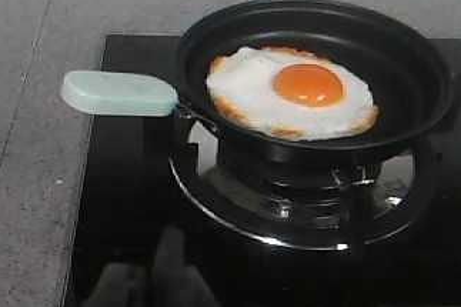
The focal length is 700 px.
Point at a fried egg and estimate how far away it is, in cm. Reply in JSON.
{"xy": [286, 93], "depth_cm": 42.2}
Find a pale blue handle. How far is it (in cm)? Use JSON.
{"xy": [97, 93], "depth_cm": 35.0}
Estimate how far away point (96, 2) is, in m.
0.674
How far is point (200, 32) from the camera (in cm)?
46.1
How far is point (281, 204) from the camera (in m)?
0.435
